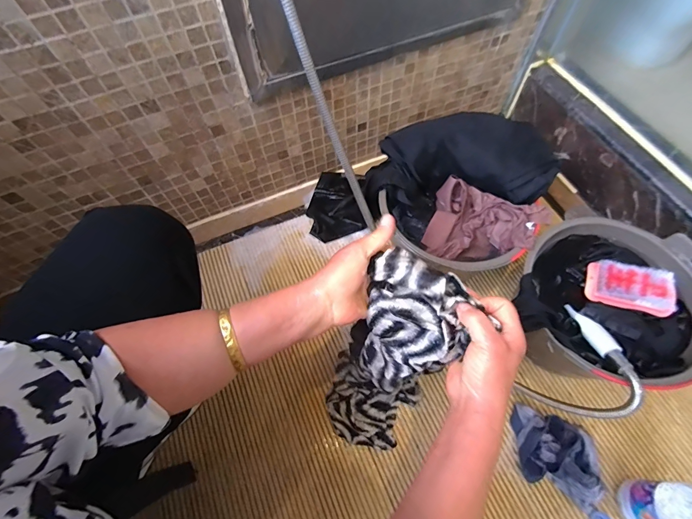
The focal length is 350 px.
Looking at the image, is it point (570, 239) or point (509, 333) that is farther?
point (570, 239)

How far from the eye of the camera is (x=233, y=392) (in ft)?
2.071

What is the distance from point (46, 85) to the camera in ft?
1.566

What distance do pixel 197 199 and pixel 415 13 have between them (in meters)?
0.566

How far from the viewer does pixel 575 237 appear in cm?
61.1

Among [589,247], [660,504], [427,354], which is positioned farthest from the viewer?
[589,247]

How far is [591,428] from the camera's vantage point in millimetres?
601

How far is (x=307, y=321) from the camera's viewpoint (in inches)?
13.64

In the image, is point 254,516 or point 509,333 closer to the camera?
point 509,333

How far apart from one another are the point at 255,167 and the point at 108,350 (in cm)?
55.1

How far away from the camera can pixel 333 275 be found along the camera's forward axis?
0.352 metres

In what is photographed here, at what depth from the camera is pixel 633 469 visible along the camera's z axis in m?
0.572

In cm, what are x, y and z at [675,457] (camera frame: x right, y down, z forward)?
(55.2, 33.3, 58.4)

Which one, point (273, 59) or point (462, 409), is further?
point (273, 59)

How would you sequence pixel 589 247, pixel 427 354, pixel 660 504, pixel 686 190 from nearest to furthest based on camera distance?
1. pixel 427 354
2. pixel 660 504
3. pixel 589 247
4. pixel 686 190

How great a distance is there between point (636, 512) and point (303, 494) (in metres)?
0.497

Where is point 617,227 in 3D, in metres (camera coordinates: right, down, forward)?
(0.458, -0.054, 0.589)

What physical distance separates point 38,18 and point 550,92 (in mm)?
924

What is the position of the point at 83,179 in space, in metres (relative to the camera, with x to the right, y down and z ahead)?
(-0.465, -0.141, 0.616)

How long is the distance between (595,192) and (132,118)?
0.958 meters

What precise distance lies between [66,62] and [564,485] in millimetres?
945

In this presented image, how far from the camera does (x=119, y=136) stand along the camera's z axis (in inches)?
22.79

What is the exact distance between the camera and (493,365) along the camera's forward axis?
0.321 meters
